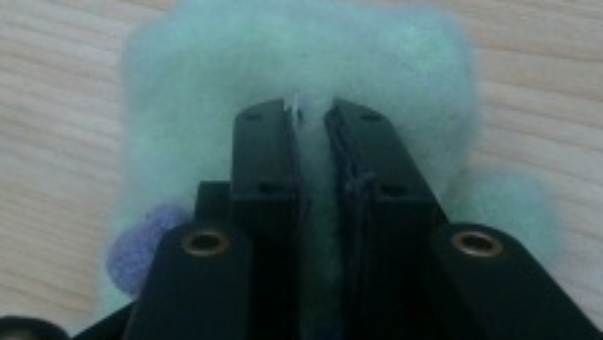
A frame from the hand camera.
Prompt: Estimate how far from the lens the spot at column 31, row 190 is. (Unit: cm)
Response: 14.5

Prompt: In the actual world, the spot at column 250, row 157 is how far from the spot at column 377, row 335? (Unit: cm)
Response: 2.6

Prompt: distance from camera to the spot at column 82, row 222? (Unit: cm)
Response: 14.1

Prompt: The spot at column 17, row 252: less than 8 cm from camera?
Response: no

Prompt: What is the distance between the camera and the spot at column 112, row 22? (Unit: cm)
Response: 17.1

